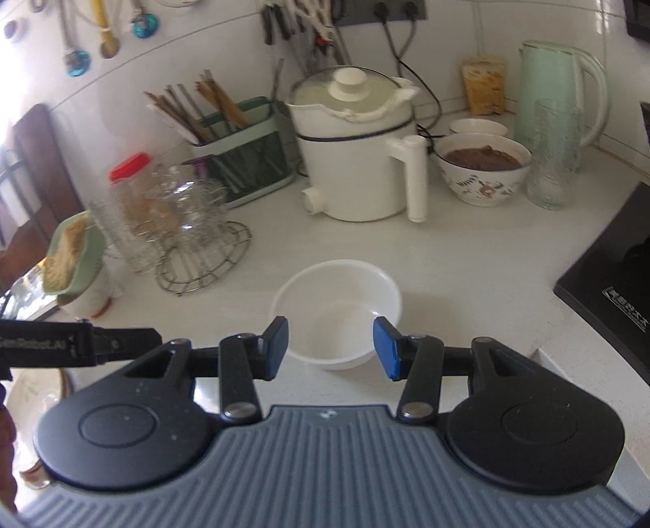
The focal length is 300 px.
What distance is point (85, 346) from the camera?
10.3 cm

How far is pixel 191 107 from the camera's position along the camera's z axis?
17.89 inches

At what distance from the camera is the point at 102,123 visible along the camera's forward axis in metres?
0.433

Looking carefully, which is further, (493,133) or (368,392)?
(493,133)

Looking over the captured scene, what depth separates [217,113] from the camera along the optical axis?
0.476 m

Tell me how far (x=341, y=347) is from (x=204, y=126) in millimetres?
429

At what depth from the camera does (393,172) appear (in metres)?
0.377

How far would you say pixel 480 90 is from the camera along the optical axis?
2.238ft

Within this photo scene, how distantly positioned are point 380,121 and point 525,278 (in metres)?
0.250

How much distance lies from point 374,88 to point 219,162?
0.966 ft

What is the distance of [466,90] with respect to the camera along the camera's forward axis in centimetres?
70.3

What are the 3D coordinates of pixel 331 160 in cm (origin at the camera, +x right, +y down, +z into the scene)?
(0.2, -11.3, 37.2)

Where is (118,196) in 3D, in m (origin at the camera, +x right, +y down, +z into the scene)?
(-0.371, -0.092, 0.428)

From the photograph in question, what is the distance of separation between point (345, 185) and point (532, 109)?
384 millimetres

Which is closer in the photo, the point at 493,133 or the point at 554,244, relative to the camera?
the point at 554,244

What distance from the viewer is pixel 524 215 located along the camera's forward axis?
37.1cm

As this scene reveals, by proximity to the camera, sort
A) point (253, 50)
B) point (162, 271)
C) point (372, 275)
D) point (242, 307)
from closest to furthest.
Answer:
point (372, 275) → point (242, 307) → point (162, 271) → point (253, 50)

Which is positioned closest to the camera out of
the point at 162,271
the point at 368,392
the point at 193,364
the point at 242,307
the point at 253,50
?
the point at 193,364

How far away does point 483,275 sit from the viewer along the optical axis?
309 millimetres

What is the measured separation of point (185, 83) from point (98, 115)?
7.67 inches

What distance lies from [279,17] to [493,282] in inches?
22.02

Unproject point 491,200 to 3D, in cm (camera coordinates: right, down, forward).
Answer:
(23.0, -6.9, 37.9)

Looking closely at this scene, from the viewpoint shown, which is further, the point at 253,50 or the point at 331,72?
the point at 253,50
